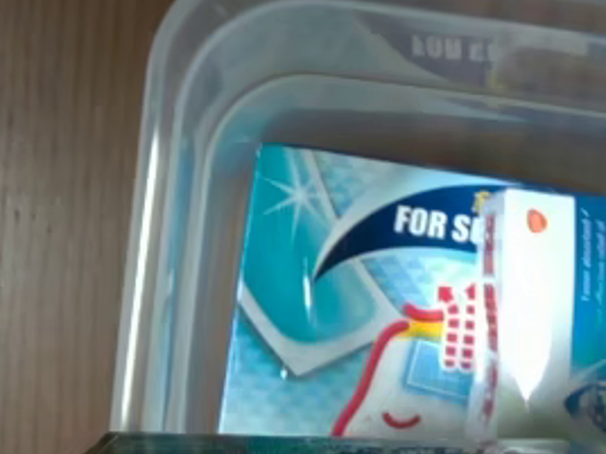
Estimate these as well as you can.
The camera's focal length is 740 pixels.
**Question:** What's the depth of the spot at pixel x=7, y=260 in this frame (inches)? Round it.
**Answer:** Looks like 8 inches.

**Question:** Along the viewing direction, how far away is the spot at pixel x=145, y=35 (inches)? Round it.
**Answer:** The depth is 8 inches.

**Question:** Range to the spot at pixel x=215, y=129 (inches)? Round it.
**Answer:** That's 8 inches.

**Question:** Using depth, how far is the spot at pixel x=7, y=260 from the spot at pixel x=145, y=35 (inches)? Round it.
**Answer:** Approximately 3 inches.

